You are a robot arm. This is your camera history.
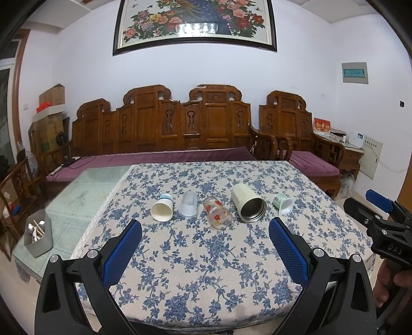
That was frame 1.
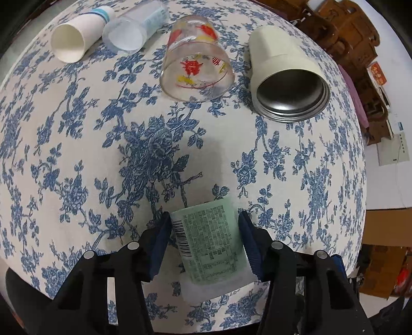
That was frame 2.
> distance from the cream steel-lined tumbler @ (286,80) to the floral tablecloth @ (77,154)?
roughly 9.8 inches
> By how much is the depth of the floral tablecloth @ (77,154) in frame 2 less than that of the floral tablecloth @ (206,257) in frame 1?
9.6 inches
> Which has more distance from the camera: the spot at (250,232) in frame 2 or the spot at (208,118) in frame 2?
the spot at (208,118) in frame 2
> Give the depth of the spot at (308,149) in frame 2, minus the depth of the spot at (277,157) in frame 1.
-32.6 inches
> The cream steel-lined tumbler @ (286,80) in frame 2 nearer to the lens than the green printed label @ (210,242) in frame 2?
no
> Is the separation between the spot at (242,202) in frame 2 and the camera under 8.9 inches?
yes
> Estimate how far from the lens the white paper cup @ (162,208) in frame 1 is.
roughly 18.5 inches
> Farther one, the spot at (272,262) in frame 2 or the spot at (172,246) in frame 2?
the spot at (172,246) in frame 2
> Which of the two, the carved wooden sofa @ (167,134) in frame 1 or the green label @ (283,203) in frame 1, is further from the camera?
the carved wooden sofa
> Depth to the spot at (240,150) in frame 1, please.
roughly 57.6 inches
